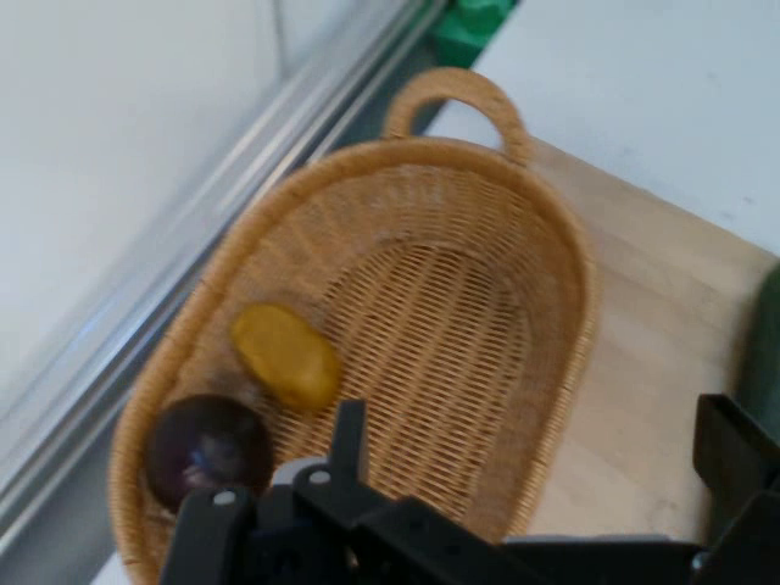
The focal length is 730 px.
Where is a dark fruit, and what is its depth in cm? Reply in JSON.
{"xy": [210, 441], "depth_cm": 44.3}
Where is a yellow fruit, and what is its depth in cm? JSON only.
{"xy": [294, 360], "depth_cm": 47.9}
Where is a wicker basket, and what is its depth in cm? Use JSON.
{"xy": [443, 267], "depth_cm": 55.1}
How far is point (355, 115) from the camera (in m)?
0.77
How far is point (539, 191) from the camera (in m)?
0.48
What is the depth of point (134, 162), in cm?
65.8
